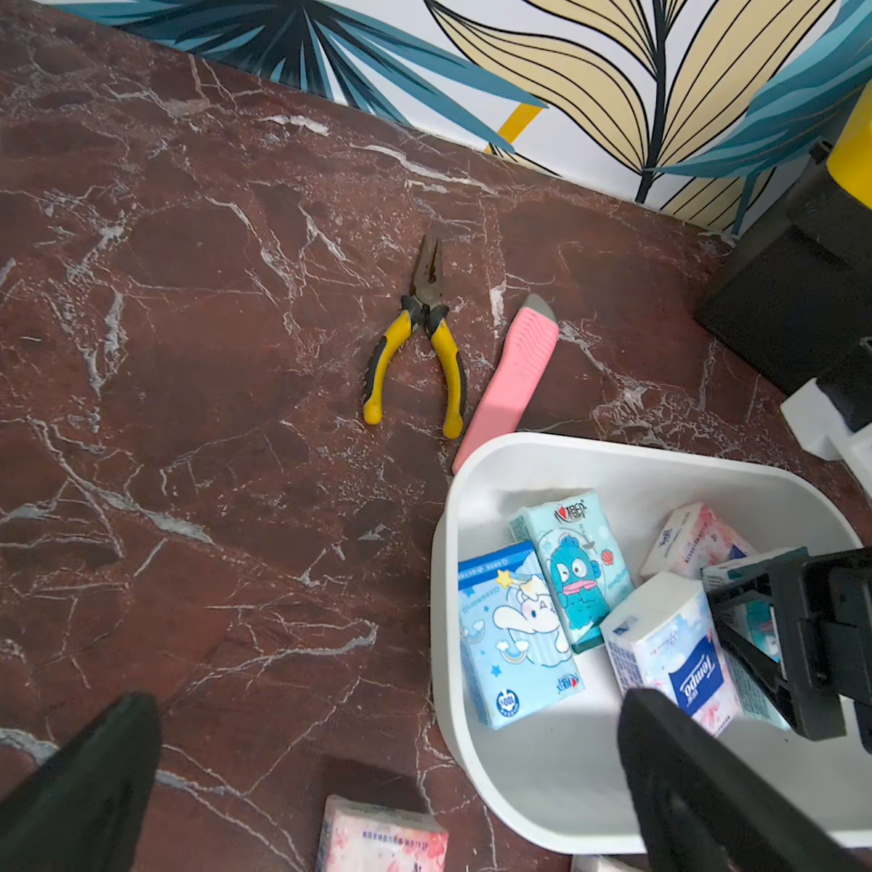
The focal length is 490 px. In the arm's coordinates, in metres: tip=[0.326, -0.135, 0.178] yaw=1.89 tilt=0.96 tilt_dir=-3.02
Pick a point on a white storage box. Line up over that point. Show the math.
White storage box: at (542, 767)
Going straight down, the gripper lands at: (298, 702)
Gap right in the image ≈ 0.122 m
Gap up in the image ≈ -0.028 m
Image right, in the arm's axes = (cos(yaw), sin(yaw)) = (cos(1.89), sin(1.89)) = (-0.314, 0.949)
Image up, in the arm's axes = (-sin(yaw), cos(yaw)) = (-0.949, -0.314)
Move = gap right × image right + gap up × image up = 0.122 × (-0.314, 0.949) + (-0.028) × (-0.949, -0.314) = (-0.012, 0.125) m
Goal = tip + move = (0.326, -0.135) + (-0.012, 0.125) = (0.314, -0.010) m
Length of the move = √((-0.012)² + 0.125²) = 0.126 m
Lined up before moving (within 0.02 m)? 0.126 ≥ 0.02, so no
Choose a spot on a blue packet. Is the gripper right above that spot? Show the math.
Blue packet: at (517, 661)
Going straight down, the gripper lands at: (298, 702)
Gap right in the image ≈ 0.101 m
Gap up in the image ≈ 0.016 m
Image right, in the arm's axes = (cos(yaw), sin(yaw)) = (cos(1.89), sin(1.89)) = (-0.314, 0.949)
Image up, in the arm's axes = (-sin(yaw), cos(yaw)) = (-0.949, -0.314)
Move = gap right × image right + gap up × image up = 0.101 × (-0.314, 0.949) + 0.016 × (-0.949, -0.314) = (-0.047, 0.091) m
Goal = tip + move = (0.326, -0.135) + (-0.047, 0.091) = (0.279, -0.044) m
Length of the move = √((-0.047)² + 0.091²) = 0.102 m
Lined up (within 0.02 m)? 0.102 ≥ 0.02, so no
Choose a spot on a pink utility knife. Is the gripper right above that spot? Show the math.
Pink utility knife: at (532, 334)
Going straight down, the gripper lands at: (298, 702)
Gap right in the image ≈ 0.145 m
Gap up in the image ≈ 0.218 m
Image right, in the arm's axes = (cos(yaw), sin(yaw)) = (cos(1.89), sin(1.89)) = (-0.314, 0.949)
Image up, in the arm's axes = (-sin(yaw), cos(yaw)) = (-0.949, -0.314)
Move = gap right × image right + gap up × image up = 0.145 × (-0.314, 0.949) + 0.218 × (-0.949, -0.314) = (-0.252, 0.069) m
Goal = tip + move = (0.326, -0.135) + (-0.252, 0.069) = (0.074, -0.066) m
Length of the move = √((-0.252)² + 0.069²) = 0.261 m
Lined up (within 0.02 m)? 0.261 ≥ 0.02, so no
